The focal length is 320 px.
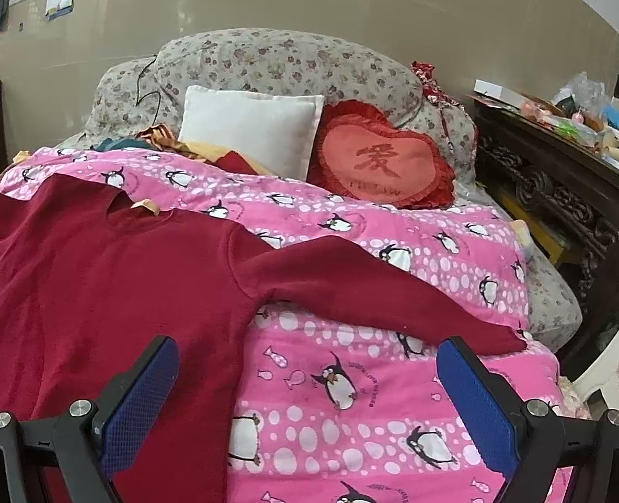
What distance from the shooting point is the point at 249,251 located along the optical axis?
384 mm

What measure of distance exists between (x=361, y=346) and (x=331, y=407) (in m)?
0.074

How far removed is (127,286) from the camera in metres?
0.311

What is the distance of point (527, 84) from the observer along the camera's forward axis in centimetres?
111.9

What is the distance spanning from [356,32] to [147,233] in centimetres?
109.6

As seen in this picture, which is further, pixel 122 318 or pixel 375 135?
pixel 375 135

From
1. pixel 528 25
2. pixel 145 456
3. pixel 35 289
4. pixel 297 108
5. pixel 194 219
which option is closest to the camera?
pixel 145 456

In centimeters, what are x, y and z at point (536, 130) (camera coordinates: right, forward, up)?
(74.3, 81.2, 39.2)

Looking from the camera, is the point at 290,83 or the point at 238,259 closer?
the point at 238,259

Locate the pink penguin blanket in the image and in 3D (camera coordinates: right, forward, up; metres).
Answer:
(379, 401), at (0.070, 0.292, -0.149)

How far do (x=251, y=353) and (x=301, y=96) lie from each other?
794 mm

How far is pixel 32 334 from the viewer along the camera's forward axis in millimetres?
244

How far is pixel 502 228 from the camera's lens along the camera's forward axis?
57.5 centimetres

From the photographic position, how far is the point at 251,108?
810mm

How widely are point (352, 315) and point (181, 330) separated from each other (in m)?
0.173

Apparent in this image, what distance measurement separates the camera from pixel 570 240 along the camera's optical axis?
805 mm

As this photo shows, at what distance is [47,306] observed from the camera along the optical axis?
0.893 ft

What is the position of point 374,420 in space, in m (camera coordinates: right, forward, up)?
(0.063, 0.276, -0.162)
